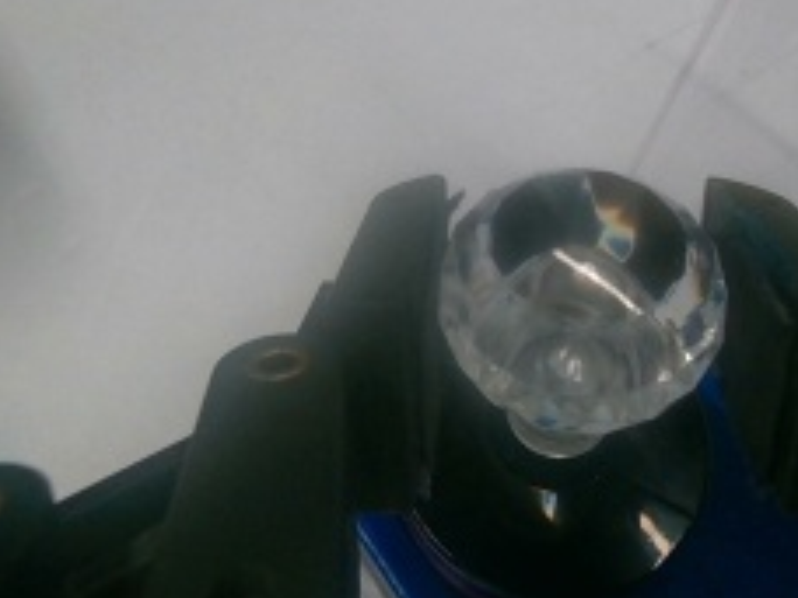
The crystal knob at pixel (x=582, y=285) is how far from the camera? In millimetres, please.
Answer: 85 millimetres.
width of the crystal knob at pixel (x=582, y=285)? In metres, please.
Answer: 0.032 metres.
